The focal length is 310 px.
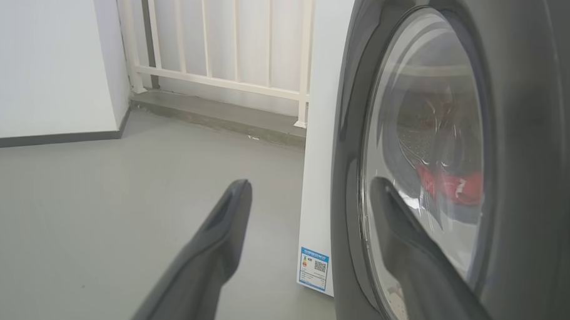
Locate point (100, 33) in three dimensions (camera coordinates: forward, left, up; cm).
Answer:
(122.9, 74.2, 51.1)

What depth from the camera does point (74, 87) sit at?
1.298 meters

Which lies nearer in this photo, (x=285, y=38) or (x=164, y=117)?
(x=285, y=38)

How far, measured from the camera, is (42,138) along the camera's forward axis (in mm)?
1375

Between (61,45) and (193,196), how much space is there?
82.8cm

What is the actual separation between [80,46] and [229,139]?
2.301ft

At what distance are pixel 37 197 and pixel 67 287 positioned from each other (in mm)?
474

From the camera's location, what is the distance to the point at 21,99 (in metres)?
1.280

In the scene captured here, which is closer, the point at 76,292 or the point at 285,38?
the point at 76,292

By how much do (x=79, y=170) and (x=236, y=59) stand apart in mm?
747

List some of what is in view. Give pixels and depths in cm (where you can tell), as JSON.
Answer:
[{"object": "door", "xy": [535, 137]}, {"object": "white railing", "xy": [235, 13], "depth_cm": 119.0}, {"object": "white wall", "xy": [3, 31], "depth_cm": 114.6}]

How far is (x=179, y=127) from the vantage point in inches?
61.91

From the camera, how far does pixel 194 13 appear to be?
4.242ft

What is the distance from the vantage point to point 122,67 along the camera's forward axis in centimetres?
145.5

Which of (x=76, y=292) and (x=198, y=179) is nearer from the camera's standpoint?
(x=76, y=292)

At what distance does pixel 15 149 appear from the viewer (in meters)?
1.367

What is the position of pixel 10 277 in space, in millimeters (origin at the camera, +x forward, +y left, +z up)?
(761, 650, -280)

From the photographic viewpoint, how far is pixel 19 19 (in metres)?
1.135
